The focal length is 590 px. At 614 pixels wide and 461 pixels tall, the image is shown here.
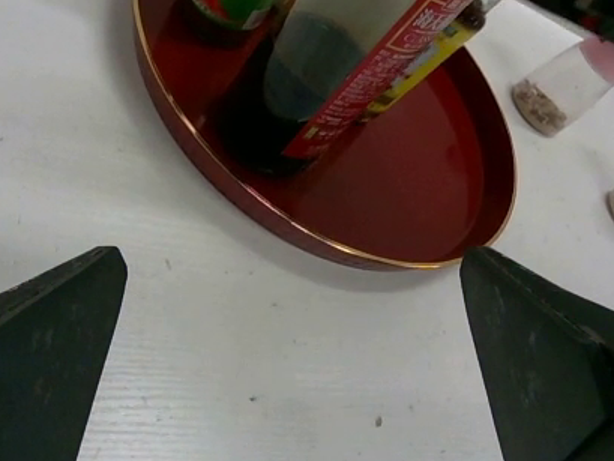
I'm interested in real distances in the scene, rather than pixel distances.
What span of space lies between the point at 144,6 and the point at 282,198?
0.142 meters

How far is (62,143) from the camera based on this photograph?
27.7 centimetres

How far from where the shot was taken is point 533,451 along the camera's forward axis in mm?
105

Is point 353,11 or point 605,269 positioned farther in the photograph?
point 605,269

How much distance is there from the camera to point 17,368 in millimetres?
98

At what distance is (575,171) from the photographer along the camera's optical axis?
0.552 meters

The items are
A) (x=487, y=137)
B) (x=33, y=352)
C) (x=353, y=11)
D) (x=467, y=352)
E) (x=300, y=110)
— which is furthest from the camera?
(x=487, y=137)

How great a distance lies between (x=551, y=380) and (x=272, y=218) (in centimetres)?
21.5

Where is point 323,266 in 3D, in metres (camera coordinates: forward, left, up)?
(0.329, -0.009, -0.020)

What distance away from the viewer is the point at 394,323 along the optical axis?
13.32 inches

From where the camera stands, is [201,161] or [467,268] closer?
[467,268]

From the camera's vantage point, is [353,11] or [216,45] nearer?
[353,11]

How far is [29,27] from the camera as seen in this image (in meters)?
0.296

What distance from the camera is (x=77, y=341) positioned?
0.122 m

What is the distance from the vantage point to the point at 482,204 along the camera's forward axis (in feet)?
1.400

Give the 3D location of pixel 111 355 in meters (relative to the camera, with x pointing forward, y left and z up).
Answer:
(0.246, 0.081, -0.051)

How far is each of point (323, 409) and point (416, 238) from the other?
0.134m

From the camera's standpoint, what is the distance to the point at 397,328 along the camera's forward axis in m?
0.337

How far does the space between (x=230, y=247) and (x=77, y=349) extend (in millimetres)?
181

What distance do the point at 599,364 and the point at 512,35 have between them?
62.4 cm

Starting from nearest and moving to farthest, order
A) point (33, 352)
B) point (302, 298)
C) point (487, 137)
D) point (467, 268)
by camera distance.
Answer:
point (33, 352) → point (467, 268) → point (302, 298) → point (487, 137)

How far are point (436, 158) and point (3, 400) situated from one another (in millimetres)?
373

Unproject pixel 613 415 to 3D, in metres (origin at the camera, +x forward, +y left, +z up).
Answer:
(0.077, -0.040, -0.024)
